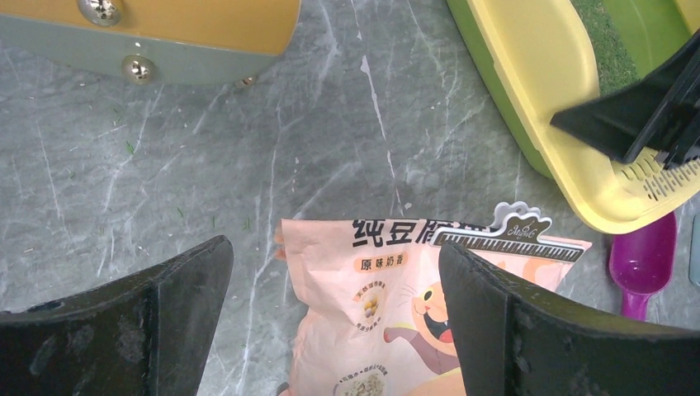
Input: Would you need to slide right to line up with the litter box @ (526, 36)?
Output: Yes
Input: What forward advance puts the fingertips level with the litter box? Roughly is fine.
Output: About 251 millimeters
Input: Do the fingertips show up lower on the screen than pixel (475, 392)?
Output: No
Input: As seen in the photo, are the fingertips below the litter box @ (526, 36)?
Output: Yes
